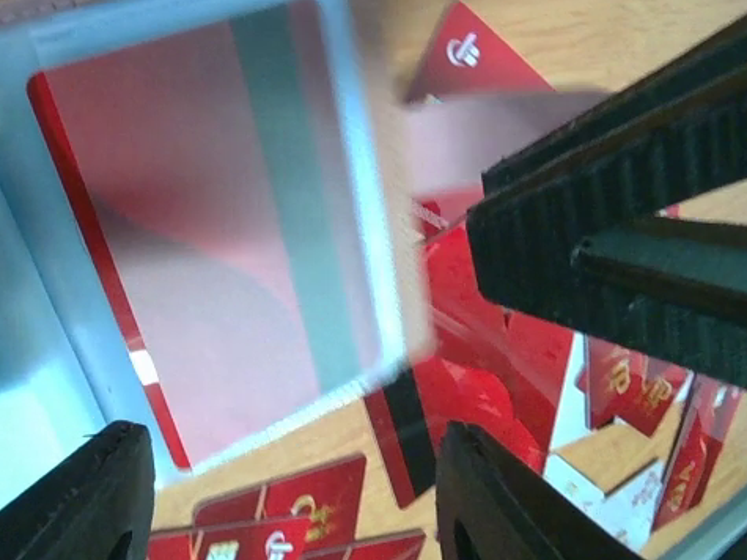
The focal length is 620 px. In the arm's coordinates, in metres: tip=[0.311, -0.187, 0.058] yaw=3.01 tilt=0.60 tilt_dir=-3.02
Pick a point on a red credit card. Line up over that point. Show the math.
Red credit card: at (324, 494)
Where the gripper would land: (195, 356)
Gap right in the image ≈ 0.041 m
Gap up in the image ≈ -0.060 m
Image right, in the arm's axes = (cos(yaw), sin(yaw)) = (cos(3.01), sin(3.01)) = (-0.991, 0.131)
Image up, in the arm's axes = (-sin(yaw), cos(yaw)) = (-0.131, -0.991)
Move = gap right * image right + gap up * image up = 0.041 * (-0.991, 0.131) + (-0.060) * (-0.131, -0.991) = (-0.033, 0.065) m
Target = tip + move = (0.311, -0.187) + (-0.033, 0.065) = (0.278, -0.122) m
Length of the move = sqrt((-0.033)^2 + 0.065^2) = 0.073 m
Lined up already (within 0.02 m)? 0.073 >= 0.02, so no
